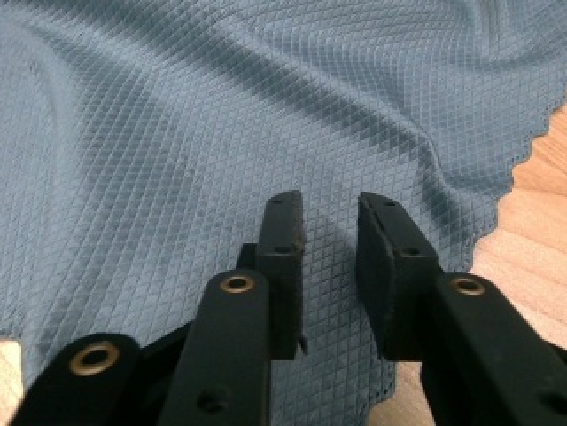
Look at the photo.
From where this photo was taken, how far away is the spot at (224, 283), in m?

0.068 m

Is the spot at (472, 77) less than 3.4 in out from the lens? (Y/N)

N

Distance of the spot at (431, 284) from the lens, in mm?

70 mm

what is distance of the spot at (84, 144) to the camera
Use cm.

11.1 cm

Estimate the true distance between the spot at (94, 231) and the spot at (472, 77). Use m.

0.137 m

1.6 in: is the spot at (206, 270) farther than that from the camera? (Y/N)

Y

